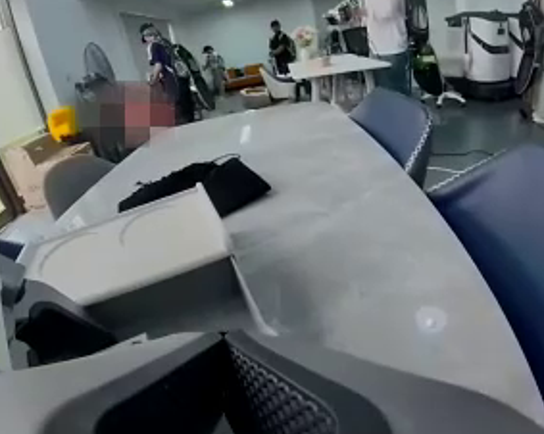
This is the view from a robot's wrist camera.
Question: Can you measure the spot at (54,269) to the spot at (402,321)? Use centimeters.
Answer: 35.0cm

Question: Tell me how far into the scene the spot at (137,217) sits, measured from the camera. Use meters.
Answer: 0.330m

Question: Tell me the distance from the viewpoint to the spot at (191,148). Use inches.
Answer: 29.3in

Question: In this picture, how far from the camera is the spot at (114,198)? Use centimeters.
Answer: 55.1cm

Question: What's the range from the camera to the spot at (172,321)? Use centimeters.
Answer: 26.7cm

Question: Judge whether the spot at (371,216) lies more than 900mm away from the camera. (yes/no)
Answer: no

